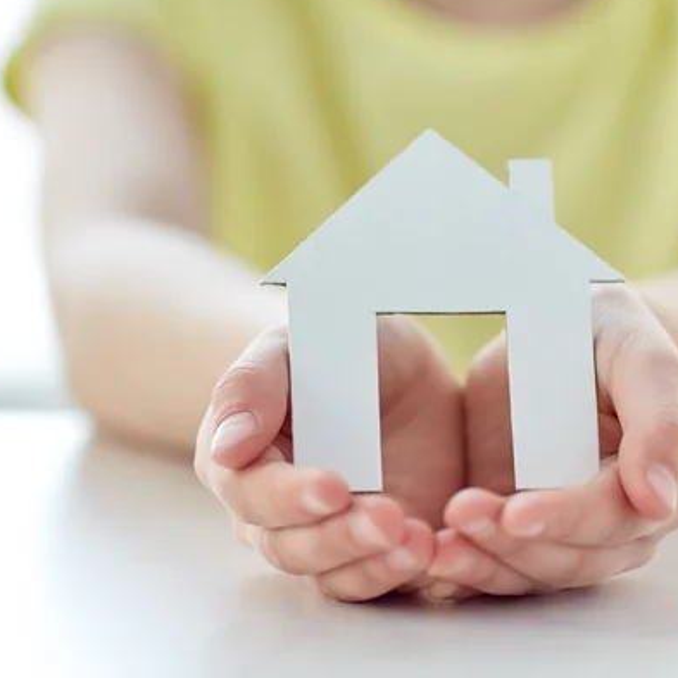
(1) Please work out how wide the white paper house is. Measure in cm. Digits only.
Solution: 10.6
(2) Estimate how far from the lens the white paper house is. Measure in cm. Digits only.
Solution: 56.4
